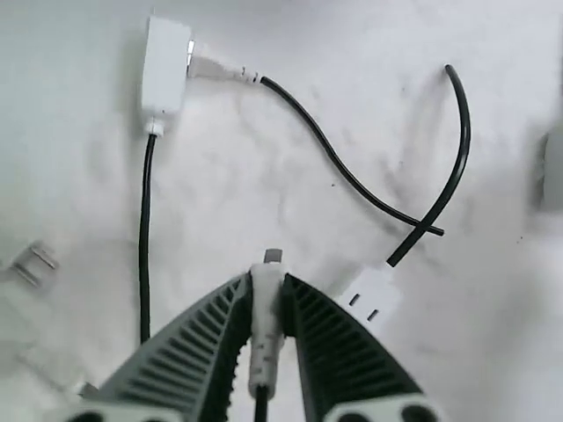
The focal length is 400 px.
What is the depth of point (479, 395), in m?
0.21
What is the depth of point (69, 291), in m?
0.20
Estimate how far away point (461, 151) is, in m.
0.20
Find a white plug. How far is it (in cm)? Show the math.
Pixel: (164, 68)
Endpoints: (157, 135), (170, 20)
Span in pixels = √((170 - 157)² + (135 - 20)²) = 116 px
Real span ≈ 5.2 cm
Depth = focal length · real span / span in pixels = 400 · 5.2 / 116 = 17.9 cm
